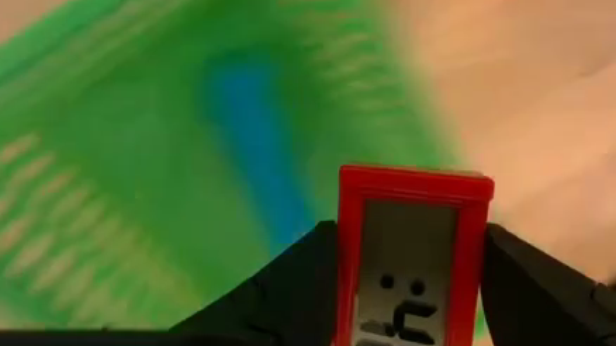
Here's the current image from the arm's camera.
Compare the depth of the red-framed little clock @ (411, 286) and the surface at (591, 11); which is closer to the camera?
The red-framed little clock @ (411, 286).
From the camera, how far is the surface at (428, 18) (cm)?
17.0 cm.
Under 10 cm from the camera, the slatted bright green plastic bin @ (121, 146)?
Nope.
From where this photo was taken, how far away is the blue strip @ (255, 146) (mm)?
176 mm.
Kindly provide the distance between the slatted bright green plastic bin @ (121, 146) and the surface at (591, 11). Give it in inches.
7.8 in.
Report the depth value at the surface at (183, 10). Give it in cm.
15.2 cm.
